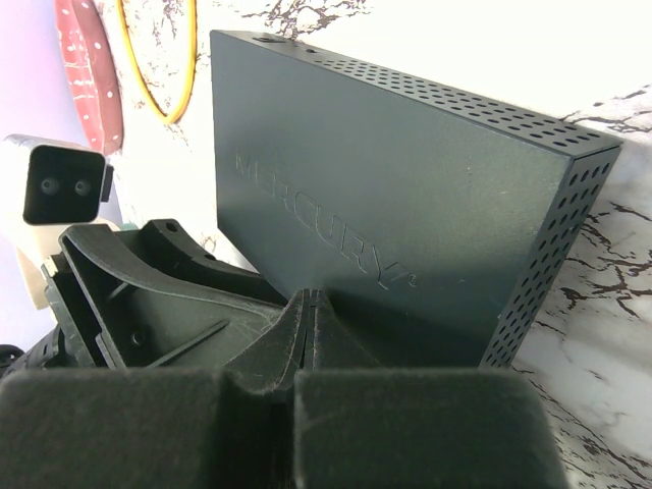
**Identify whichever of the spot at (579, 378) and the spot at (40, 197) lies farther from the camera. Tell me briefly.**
The spot at (40, 197) sits farther back.

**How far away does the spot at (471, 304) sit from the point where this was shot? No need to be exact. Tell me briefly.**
About 4 inches from the camera.

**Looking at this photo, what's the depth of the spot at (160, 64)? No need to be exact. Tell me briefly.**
About 12 inches from the camera.

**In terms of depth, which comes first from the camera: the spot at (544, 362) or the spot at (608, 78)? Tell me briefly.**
It looks like the spot at (608, 78) is nearer.

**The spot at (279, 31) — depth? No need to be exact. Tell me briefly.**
About 7 inches from the camera.

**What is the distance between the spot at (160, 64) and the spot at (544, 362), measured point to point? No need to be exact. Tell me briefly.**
The distance is about 13 inches.

